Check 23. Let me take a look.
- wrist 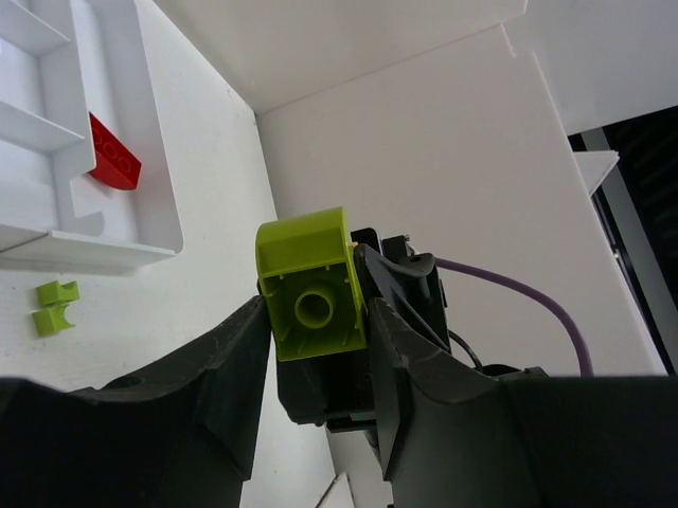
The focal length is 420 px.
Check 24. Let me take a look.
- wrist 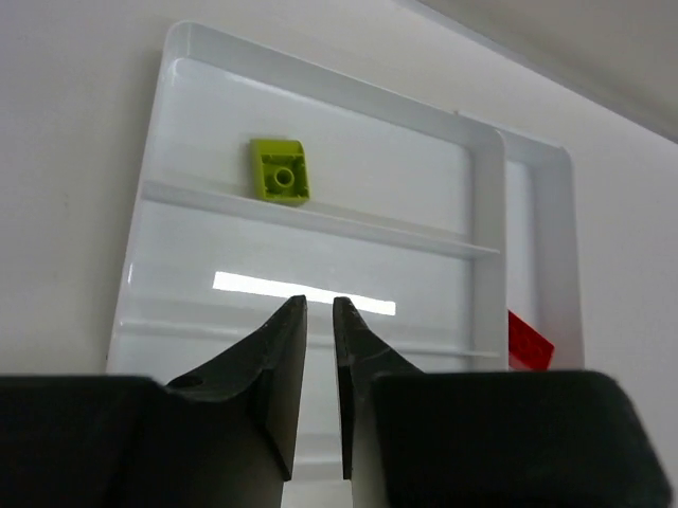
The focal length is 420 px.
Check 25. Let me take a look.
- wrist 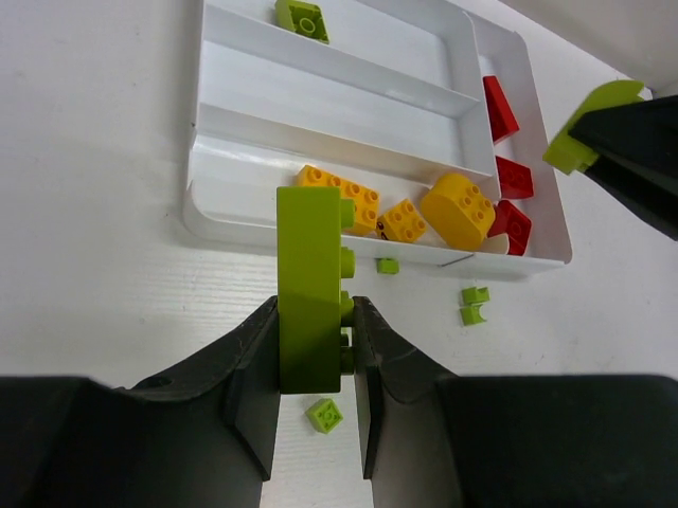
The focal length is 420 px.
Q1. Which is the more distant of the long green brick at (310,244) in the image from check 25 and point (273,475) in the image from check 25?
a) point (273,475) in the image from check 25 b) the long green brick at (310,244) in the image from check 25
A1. a)

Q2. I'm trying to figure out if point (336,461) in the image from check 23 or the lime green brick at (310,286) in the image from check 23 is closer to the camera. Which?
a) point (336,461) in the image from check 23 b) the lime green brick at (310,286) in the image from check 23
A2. b)

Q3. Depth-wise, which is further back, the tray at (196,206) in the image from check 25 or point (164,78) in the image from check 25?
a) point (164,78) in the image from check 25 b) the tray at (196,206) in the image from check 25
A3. a)

